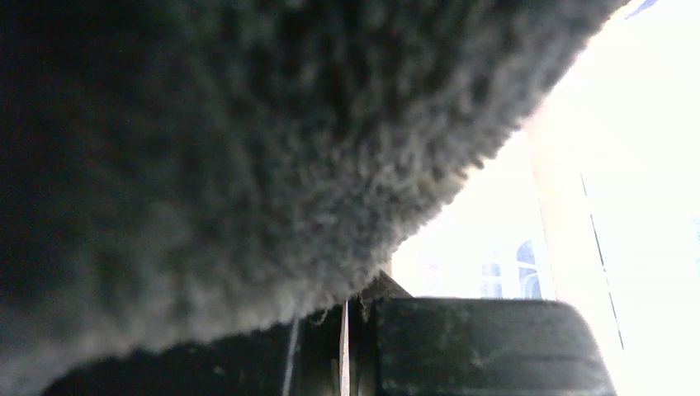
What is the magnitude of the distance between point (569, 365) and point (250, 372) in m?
0.027

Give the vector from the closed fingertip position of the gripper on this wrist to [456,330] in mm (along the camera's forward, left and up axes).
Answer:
(-117, -12, 6)

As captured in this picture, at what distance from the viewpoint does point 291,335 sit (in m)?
0.038

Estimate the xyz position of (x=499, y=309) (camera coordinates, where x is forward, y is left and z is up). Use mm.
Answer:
(33, -14, -10)

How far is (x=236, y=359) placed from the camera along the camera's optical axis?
31mm

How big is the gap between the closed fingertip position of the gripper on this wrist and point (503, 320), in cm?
11.8

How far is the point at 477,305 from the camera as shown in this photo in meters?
0.034

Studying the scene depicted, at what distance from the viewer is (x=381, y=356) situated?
31 millimetres

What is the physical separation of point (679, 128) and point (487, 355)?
0.921m

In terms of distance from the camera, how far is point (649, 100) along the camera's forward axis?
707 mm

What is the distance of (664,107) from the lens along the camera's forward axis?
0.695 metres

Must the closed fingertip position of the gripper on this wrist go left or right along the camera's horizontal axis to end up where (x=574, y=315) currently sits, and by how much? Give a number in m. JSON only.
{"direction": "right", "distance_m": 0.024}

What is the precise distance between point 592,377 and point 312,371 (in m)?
0.037

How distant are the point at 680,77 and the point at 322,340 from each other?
3.080 feet

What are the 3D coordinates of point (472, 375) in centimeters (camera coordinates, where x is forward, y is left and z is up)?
(3.0, -1.0, -1.5)

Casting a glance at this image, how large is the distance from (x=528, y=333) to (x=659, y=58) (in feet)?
3.082

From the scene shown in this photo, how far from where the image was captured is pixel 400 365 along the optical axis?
0.030m

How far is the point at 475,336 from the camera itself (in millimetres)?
32

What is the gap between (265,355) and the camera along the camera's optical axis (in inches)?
1.23

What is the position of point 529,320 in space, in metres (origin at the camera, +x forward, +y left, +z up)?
(0.033, -0.017, -0.011)
